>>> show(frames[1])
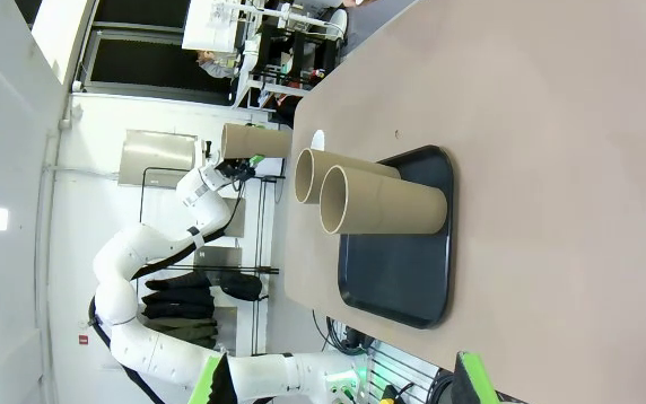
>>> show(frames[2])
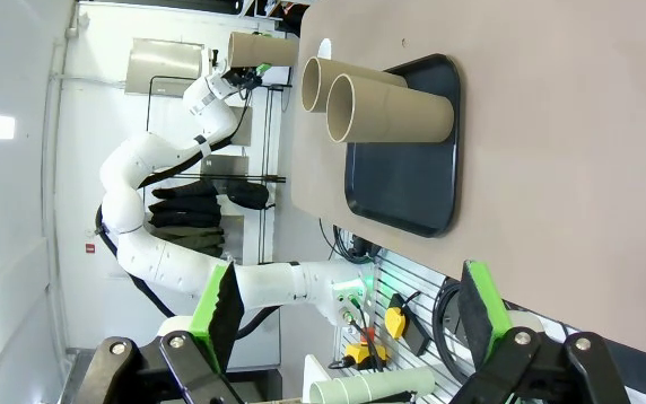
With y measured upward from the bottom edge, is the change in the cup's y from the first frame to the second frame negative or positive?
Positive
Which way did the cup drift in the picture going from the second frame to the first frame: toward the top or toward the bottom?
Toward the bottom
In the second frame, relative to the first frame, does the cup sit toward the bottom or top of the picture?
Top
